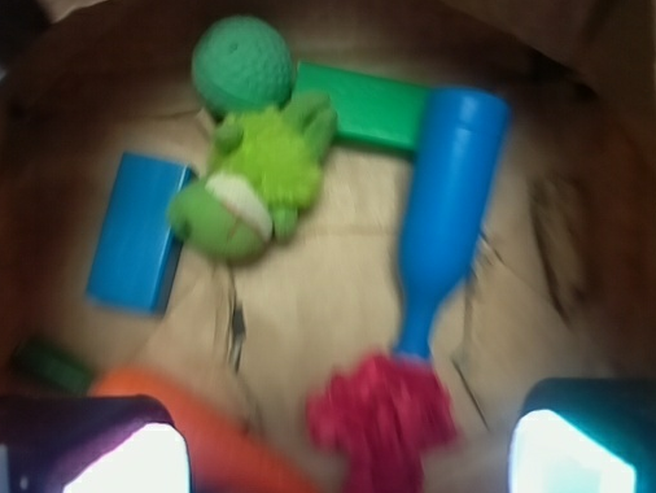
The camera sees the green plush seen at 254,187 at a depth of 16.3 cm.
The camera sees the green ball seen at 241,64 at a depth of 16.3 cm.
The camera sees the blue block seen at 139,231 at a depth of 16.9 cm.
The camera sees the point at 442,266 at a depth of 16.8 cm.
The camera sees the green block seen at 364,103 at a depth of 18.5 cm.
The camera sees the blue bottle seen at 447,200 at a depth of 16.6 cm.
